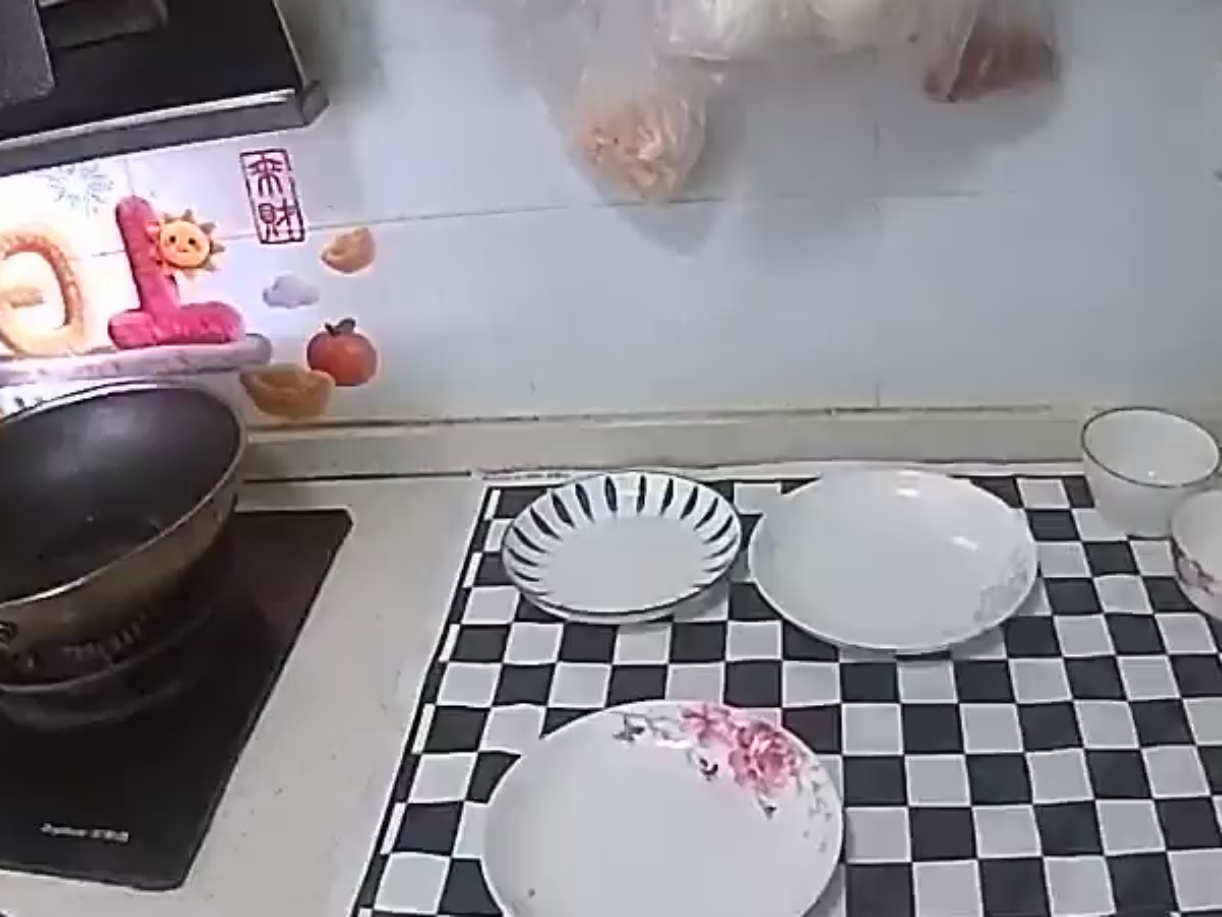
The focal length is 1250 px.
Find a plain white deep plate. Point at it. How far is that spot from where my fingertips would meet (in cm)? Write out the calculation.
Where the fingertips would meet: pixel (544, 866), depth ~ 13.1 cm
Plain white deep plate: pixel (889, 562), depth ~ 76.6 cm
Forward = object depth - fingertip depth = 76.6 - 13.1 = 63.5 cm
Right of the fingertips ~ 21.6 cm
Down from the fingertips ~ -2.1 cm
Total distance = sqrt(forward**2 + right**2 + down**2) = sqrt(63.5**2 + 21.6**2 + (-2.1)**2) = 67.1 cm
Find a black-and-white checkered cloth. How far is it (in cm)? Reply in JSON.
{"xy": [1153, 793], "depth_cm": 57.4}
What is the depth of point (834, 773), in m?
0.621
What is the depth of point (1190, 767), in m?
0.583
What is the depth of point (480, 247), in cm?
81.7
